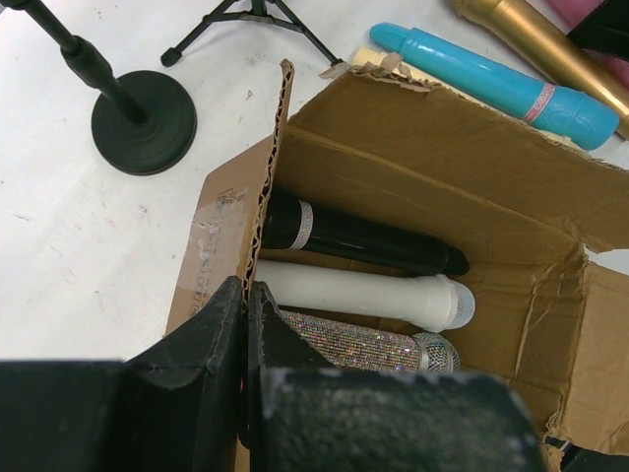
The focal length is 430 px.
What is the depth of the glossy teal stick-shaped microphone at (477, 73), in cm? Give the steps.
Physical size ≈ 23.5 cm
Edges: (373, 27), (612, 133)
Size in the image = √((612 - 373)² + (133 - 27)²) = 261 px
Depth = focal length · physical size / size in the image = 430 · 23.5 / 261 = 38.7 cm
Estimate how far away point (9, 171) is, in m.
0.454
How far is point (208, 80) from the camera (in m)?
0.447
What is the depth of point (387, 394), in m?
0.032
